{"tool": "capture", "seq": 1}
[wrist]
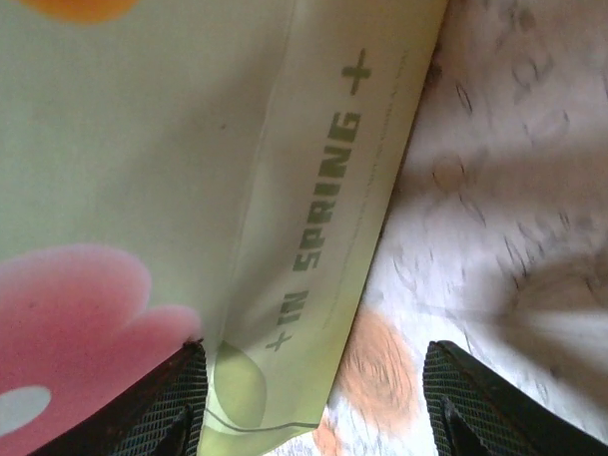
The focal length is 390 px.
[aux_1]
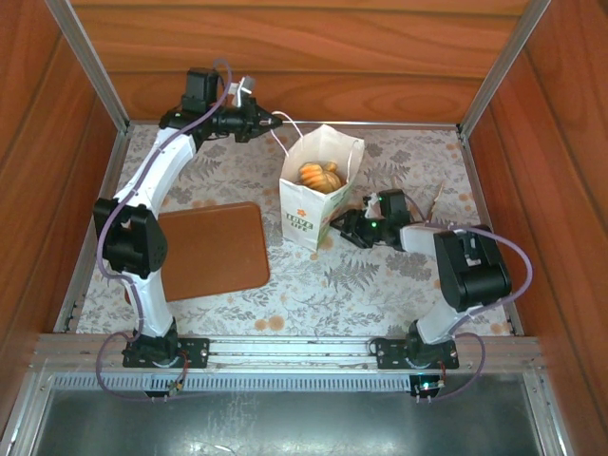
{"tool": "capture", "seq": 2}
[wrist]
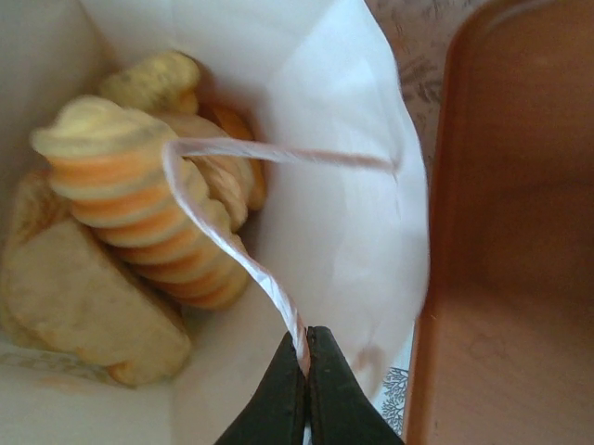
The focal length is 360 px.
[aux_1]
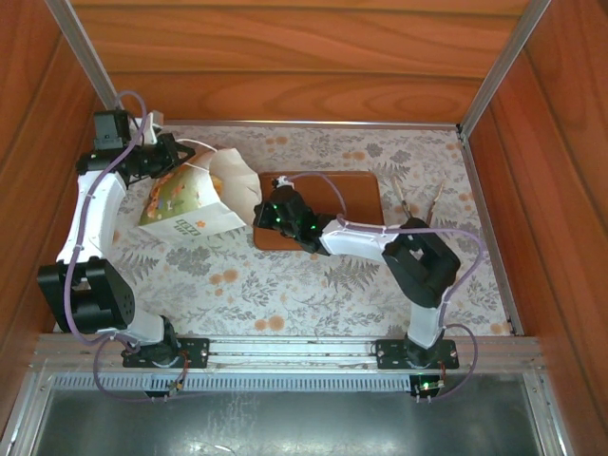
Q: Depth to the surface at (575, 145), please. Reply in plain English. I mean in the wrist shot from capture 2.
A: The surface at (575, 145) has a depth from the camera of 160 mm.
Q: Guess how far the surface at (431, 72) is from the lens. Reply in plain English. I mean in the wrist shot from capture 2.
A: The surface at (431, 72) appears at a camera distance of 225 mm.
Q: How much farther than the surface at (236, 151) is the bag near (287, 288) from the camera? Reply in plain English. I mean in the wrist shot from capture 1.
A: The difference in camera distance, the bag near (287, 288) minus the surface at (236, 151), is 27 mm.
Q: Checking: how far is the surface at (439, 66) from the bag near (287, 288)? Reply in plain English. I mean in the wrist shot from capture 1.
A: A straight line from the surface at (439, 66) to the bag near (287, 288) would be 69 mm long.
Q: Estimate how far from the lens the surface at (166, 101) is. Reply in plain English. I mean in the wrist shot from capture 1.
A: Measured from the camera, the surface at (166, 101) is 70 mm away.
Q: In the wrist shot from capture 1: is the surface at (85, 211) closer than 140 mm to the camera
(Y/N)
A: Y
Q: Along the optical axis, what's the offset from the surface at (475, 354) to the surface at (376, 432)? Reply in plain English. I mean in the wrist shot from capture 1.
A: The range offset of the surface at (376, 432) beyond the surface at (475, 354) is 40 mm.
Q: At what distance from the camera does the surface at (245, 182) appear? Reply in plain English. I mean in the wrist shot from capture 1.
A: As far as I can tell, the surface at (245, 182) is 87 mm from the camera.
